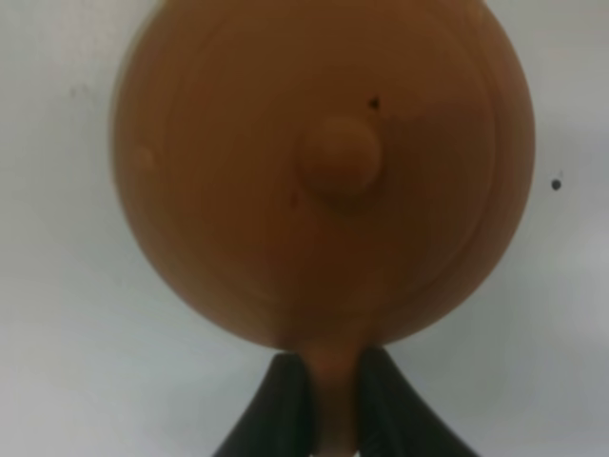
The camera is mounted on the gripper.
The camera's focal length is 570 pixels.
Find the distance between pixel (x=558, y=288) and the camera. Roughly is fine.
18 centimetres
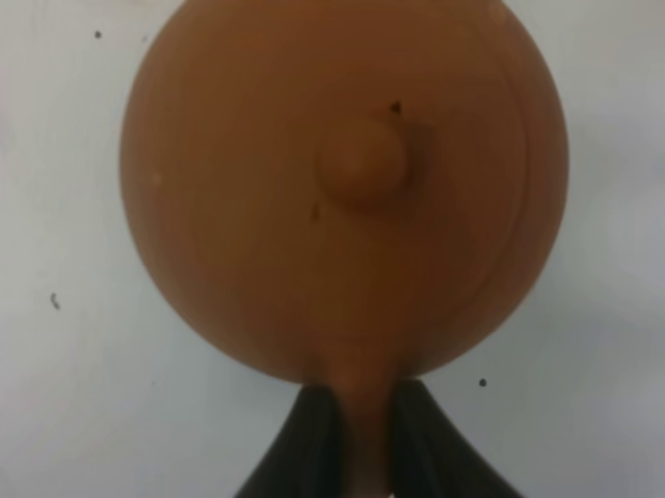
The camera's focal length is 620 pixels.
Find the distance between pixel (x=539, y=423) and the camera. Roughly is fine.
25 centimetres
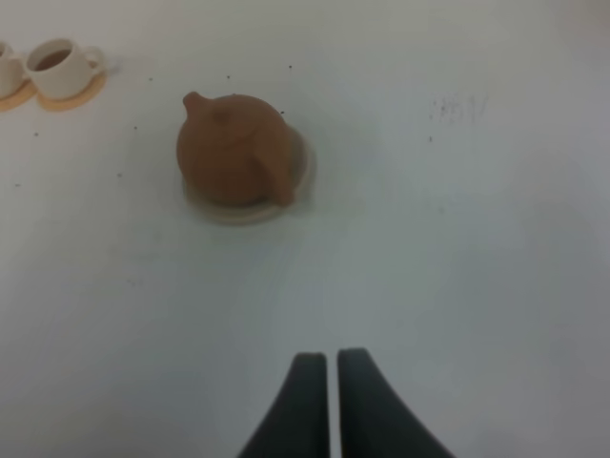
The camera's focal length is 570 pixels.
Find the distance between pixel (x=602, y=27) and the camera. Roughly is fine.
50 centimetres
